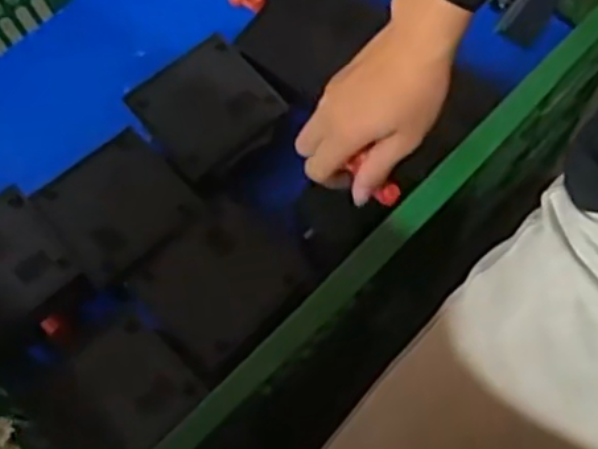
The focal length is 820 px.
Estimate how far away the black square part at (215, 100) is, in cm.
72.1
